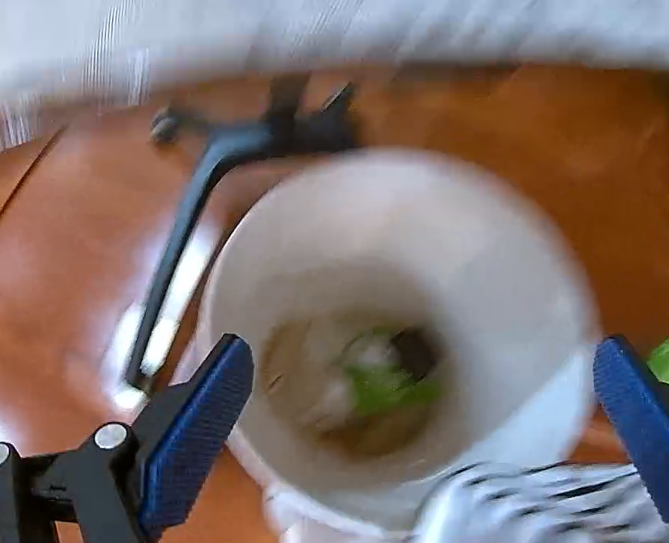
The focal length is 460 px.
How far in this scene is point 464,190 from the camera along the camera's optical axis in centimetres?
36.0

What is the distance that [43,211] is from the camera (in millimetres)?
811

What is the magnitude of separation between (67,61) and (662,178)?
1.48 m

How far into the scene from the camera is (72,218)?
0.82m

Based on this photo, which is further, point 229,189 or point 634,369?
point 229,189

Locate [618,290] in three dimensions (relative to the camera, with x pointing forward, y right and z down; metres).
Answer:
(0.931, 0.657, 0.057)

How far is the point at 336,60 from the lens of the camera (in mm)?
99

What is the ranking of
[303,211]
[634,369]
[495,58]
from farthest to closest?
[303,211] > [495,58] > [634,369]

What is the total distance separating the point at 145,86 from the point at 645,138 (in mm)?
1530

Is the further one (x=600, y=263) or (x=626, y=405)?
(x=600, y=263)

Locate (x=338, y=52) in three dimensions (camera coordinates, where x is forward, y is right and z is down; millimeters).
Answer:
(99, 0, -51)

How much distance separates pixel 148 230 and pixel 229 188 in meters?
0.18

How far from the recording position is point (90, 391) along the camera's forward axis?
2.325 ft

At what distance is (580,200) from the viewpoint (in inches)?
39.99

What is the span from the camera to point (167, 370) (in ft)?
2.46

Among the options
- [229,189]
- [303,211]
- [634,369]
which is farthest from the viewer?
[229,189]

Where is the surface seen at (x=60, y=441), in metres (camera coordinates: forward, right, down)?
(0.666, -0.490, 0.302)

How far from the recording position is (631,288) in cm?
93.9

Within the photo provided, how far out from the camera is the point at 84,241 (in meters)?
0.81

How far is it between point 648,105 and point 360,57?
1.65m

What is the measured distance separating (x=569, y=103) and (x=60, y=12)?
54.15 inches

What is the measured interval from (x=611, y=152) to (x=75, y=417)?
1.44 m
